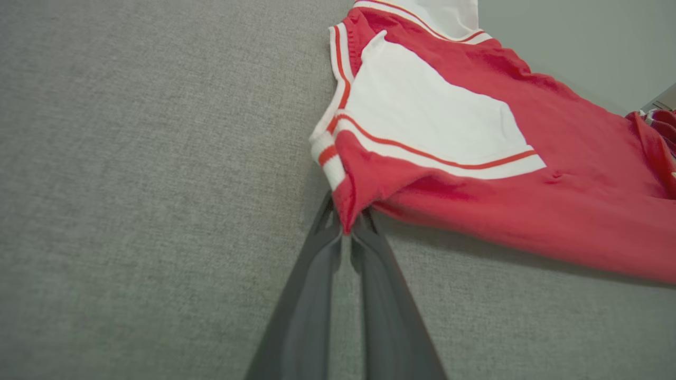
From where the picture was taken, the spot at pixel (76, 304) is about 3.3 inches away.
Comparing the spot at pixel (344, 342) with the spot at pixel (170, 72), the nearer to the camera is the spot at pixel (344, 342).
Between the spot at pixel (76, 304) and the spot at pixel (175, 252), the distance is 1.4 inches.
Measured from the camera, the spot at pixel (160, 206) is 4.2 inches away.
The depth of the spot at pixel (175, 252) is 4.0 inches.
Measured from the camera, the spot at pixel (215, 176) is 4.6 inches away.
